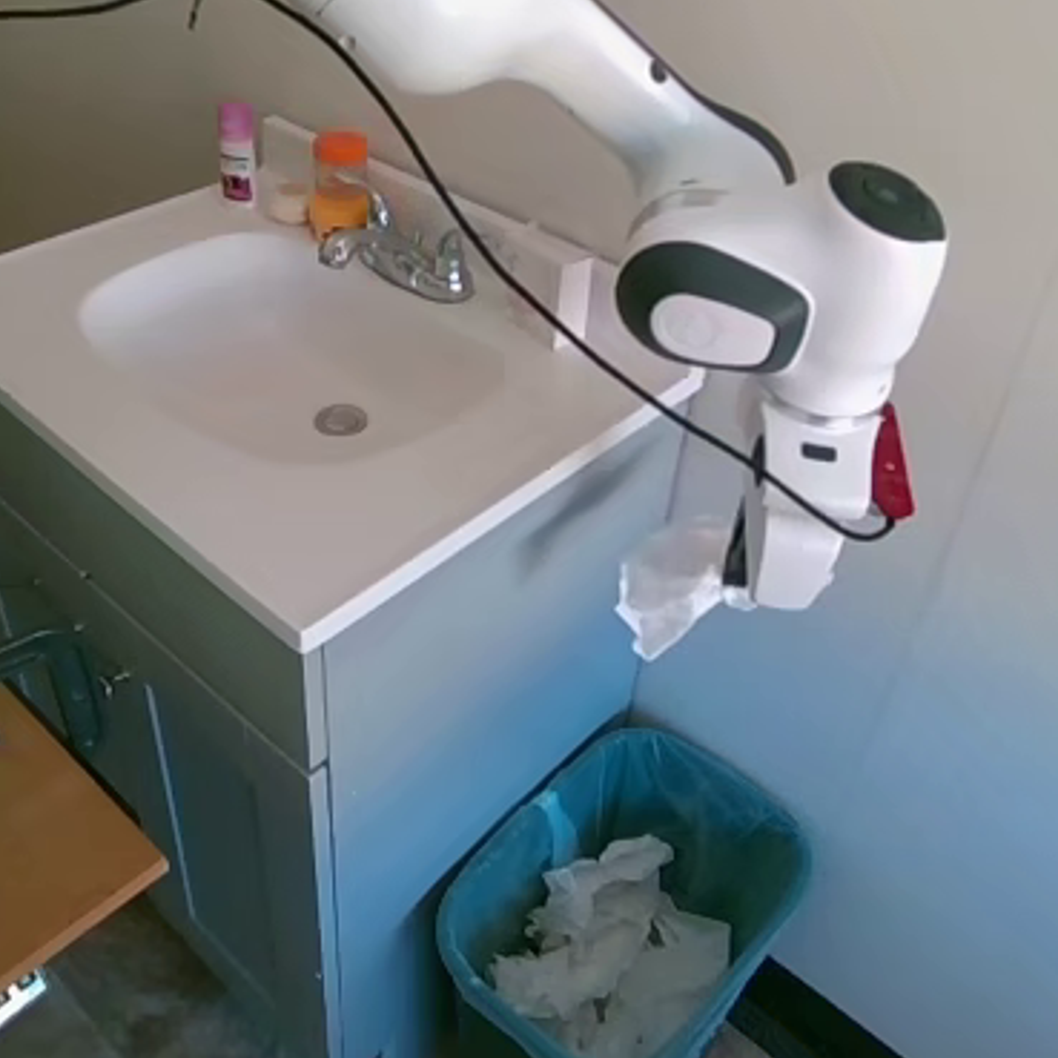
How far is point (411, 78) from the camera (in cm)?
55.5
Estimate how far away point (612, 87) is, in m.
0.663
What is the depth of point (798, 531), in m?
0.665
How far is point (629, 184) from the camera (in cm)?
70.3
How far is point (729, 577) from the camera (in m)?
0.826
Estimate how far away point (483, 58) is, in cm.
55.6
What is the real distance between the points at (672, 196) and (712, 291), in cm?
7.2
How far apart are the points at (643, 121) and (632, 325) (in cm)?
13.3
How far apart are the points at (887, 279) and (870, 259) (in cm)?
1.6
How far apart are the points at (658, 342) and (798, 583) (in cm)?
17.8
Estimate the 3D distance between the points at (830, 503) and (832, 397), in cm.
6.2
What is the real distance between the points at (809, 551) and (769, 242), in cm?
19.0
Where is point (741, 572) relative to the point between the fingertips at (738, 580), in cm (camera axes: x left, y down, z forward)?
0.4, -1.0, -2.4
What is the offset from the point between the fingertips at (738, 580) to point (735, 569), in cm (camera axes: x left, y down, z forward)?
0.8, -1.2, -2.6
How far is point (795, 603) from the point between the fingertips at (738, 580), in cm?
14.6
